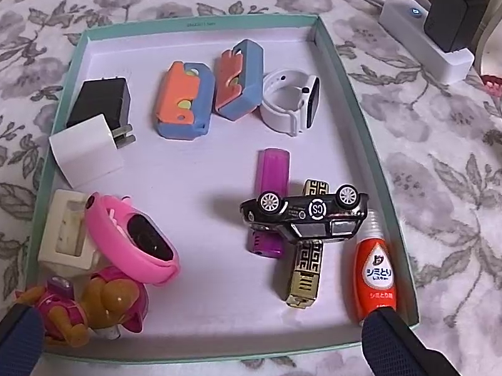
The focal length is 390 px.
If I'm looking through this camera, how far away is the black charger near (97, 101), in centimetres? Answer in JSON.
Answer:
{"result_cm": 28.7}
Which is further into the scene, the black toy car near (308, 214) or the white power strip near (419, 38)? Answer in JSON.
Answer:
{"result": "white power strip"}
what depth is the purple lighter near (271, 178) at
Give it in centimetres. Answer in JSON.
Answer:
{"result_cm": 26.4}
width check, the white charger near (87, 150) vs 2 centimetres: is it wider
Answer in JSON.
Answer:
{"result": true}
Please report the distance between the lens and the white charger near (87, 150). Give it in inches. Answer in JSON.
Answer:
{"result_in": 9.9}
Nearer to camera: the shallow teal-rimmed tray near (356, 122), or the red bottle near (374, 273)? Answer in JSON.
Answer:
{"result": "red bottle"}
